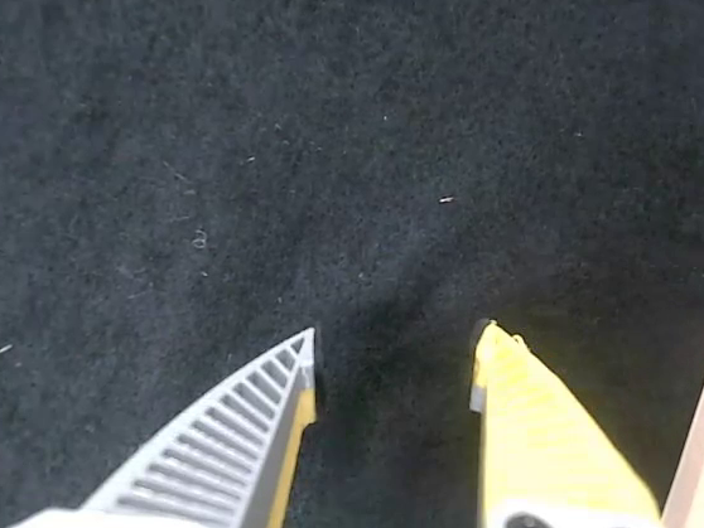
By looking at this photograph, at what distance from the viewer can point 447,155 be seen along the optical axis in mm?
154

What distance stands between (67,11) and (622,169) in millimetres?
154

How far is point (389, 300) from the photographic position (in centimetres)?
15.0

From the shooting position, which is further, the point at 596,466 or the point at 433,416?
the point at 433,416

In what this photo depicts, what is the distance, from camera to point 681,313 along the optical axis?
0.504 ft

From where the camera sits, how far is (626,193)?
0.15m

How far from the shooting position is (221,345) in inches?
5.79

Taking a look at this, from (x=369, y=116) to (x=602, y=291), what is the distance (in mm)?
78

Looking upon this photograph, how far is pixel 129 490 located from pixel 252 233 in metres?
0.08

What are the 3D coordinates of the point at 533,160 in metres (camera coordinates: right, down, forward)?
(0.049, -0.028, 0.155)

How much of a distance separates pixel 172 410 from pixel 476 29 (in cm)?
12.8

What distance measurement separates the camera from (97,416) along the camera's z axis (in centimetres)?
14.4

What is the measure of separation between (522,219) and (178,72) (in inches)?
3.91

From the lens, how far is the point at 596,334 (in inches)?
5.99

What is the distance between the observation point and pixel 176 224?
14.9cm

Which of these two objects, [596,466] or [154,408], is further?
[154,408]

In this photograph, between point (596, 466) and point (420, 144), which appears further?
point (420, 144)

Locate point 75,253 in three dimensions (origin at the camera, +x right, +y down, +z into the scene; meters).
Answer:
(-0.071, -0.003, 0.147)

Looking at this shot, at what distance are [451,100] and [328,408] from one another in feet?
0.29

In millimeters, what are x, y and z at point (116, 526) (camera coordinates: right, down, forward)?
(-30, 33, 73)

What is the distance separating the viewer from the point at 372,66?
6.07 inches
